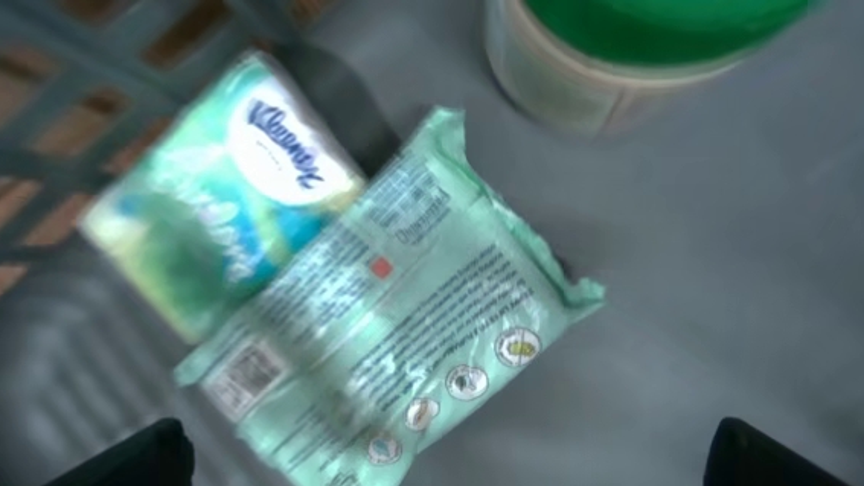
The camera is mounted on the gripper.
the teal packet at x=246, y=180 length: 76 millimetres
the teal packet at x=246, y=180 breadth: 51 millimetres
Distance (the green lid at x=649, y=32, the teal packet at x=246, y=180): 108 millimetres
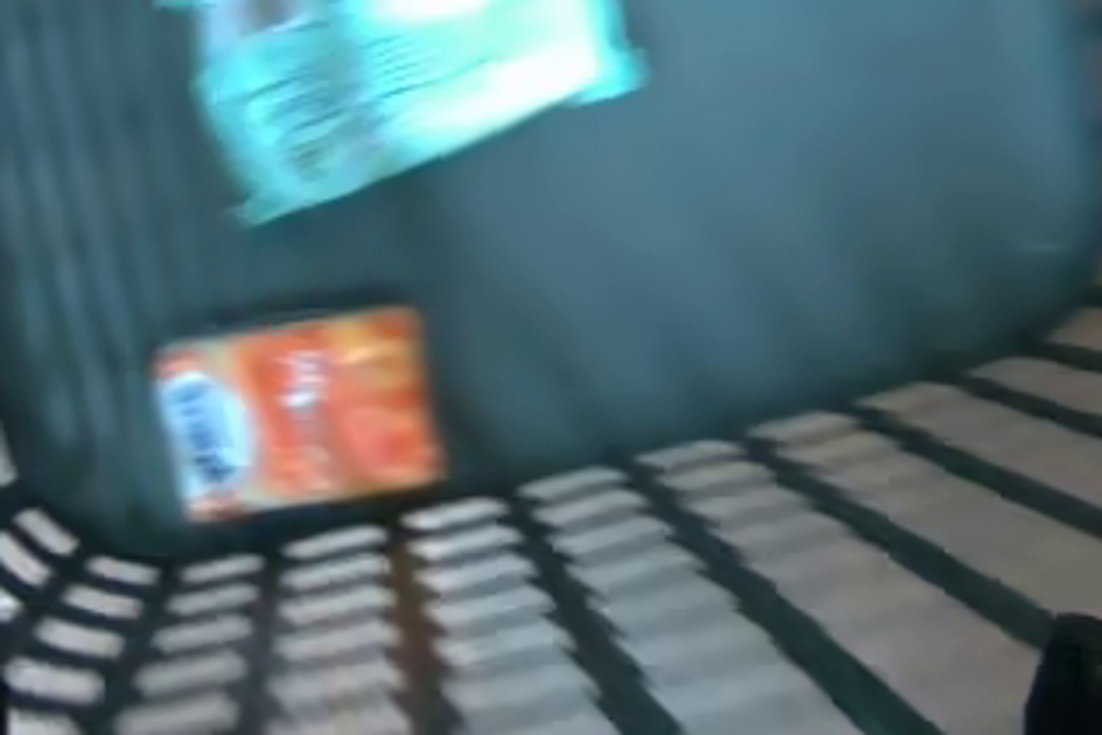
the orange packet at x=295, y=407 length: 76 millimetres
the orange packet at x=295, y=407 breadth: 52 millimetres
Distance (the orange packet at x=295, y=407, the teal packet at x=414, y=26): 118 millimetres
